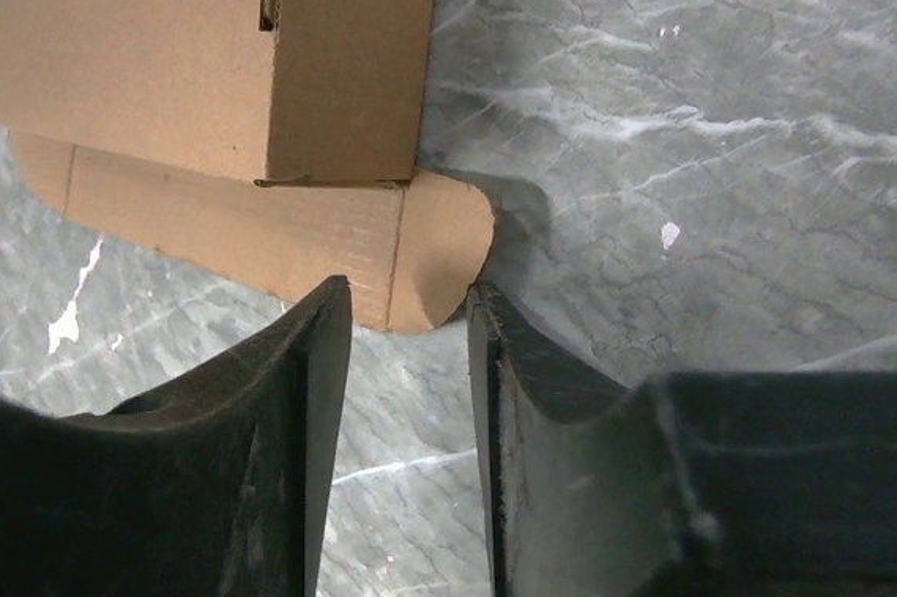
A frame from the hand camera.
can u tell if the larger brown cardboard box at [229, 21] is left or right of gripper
left
